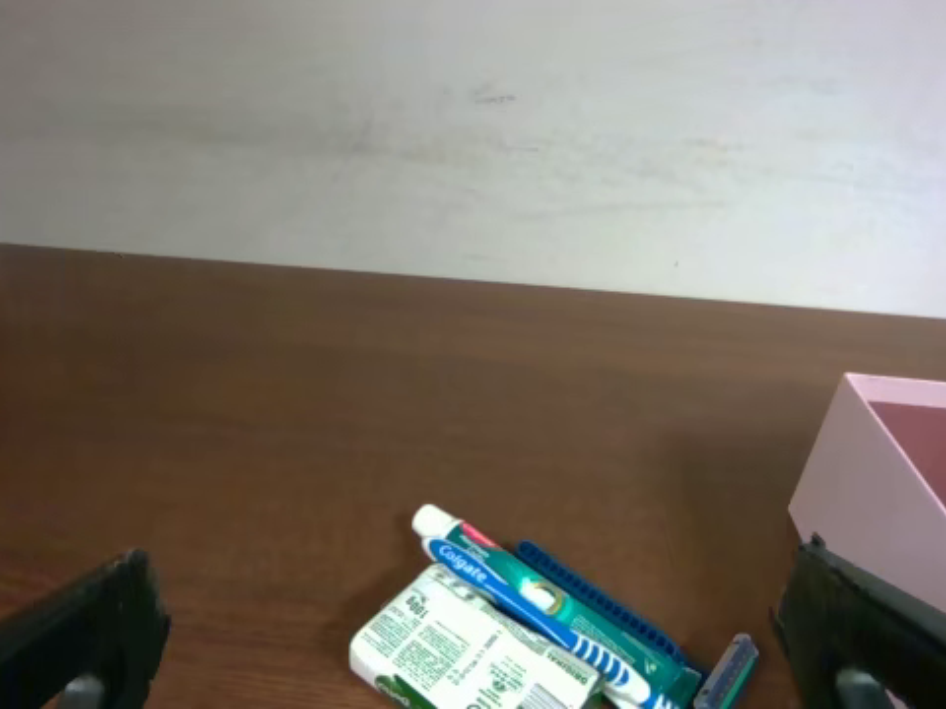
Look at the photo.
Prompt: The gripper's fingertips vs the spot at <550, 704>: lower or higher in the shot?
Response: higher

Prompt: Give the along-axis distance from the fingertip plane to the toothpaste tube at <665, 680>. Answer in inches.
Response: 4.1

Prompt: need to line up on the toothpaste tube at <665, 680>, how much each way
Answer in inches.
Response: right 3.0 and down 6.3

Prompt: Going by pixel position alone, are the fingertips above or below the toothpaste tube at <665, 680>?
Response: above

